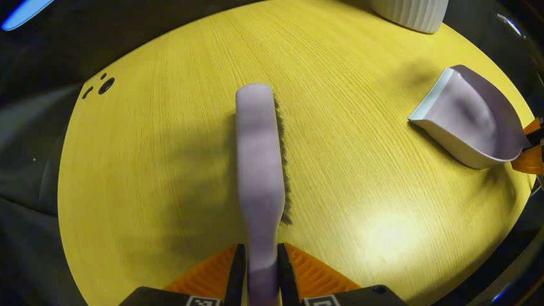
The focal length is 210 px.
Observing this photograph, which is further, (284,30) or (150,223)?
(284,30)

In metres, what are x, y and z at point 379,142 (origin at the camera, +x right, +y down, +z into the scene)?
(0.120, -0.014, 0.202)

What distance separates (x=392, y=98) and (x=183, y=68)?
304 millimetres

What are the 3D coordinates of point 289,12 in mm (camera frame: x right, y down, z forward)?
(43, -319, 312)

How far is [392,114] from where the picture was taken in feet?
0.701

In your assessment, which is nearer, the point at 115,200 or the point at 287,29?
the point at 115,200

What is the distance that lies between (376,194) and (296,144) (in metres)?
0.102

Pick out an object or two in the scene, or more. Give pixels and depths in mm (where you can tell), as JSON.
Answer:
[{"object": "yellow wooden table", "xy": [154, 132], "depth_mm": 228}, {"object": "small broom", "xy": [259, 178]}]

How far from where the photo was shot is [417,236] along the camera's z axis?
0.515ft

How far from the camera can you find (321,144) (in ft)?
0.667

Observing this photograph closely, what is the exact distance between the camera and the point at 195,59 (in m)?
0.273

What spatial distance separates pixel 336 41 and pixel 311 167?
0.244 metres

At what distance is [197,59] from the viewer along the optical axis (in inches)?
10.69

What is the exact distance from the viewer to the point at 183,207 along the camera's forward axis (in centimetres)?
18.9

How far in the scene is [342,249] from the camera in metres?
0.162

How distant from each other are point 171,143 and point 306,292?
216mm

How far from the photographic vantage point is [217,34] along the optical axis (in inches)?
11.66
